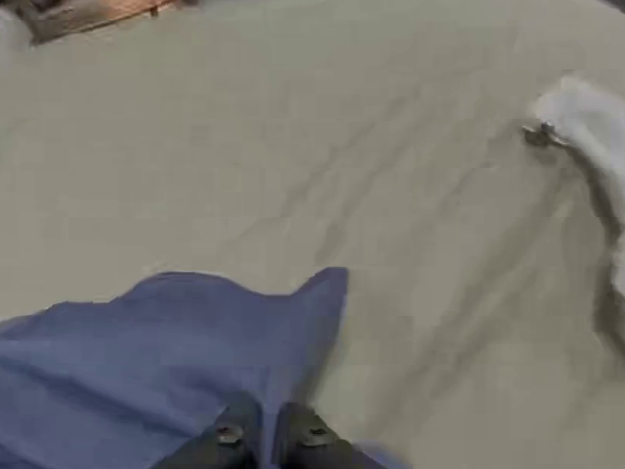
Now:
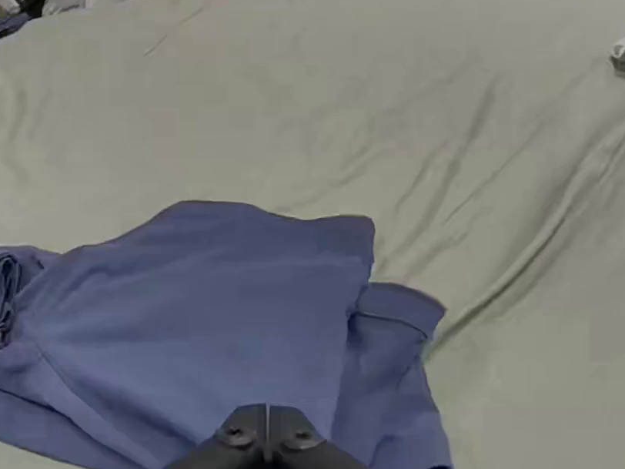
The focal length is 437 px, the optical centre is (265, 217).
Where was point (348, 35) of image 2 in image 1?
[206, 110]
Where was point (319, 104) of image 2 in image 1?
[149, 231]
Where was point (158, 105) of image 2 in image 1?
[2, 228]
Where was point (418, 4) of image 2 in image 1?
[296, 49]
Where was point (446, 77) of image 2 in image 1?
[299, 174]
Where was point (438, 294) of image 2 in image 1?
out of view
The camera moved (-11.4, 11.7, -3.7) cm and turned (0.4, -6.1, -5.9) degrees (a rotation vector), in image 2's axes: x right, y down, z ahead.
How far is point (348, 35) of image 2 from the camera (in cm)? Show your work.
Same point in image 1: (206, 110)
Lens distortion: too large to triangulate
Estimated depth ≈ 54.5 cm
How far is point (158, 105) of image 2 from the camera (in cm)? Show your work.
Same point in image 1: (2, 228)
Lens distortion: too large to triangulate
Estimated depth ≈ 47.9 cm
